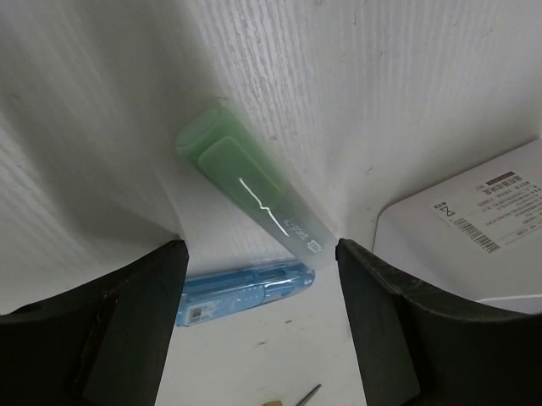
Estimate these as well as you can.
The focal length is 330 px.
Query: left or right to line up w/ the light green marker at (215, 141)?
Result: left
Query: What forward advance puts the fingertips level with the light green marker, in mm?
Result: 6
